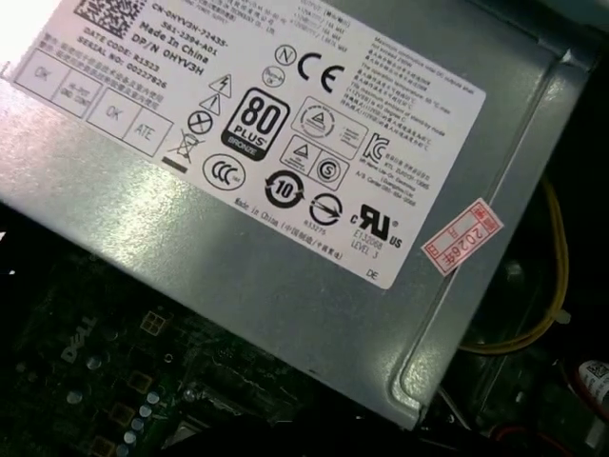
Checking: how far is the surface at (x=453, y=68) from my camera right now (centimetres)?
Its depth is about 7.3 centimetres.
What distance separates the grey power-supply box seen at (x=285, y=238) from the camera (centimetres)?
Looks like 6.8 centimetres.
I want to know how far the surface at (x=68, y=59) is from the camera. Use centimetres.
The surface at (x=68, y=59) sits about 6.8 centimetres away.
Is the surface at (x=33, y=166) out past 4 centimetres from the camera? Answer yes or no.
Yes.
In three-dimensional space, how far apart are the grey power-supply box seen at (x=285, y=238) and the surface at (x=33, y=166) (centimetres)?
Best guess: 4.7 centimetres.
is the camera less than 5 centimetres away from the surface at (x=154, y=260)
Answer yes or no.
No.
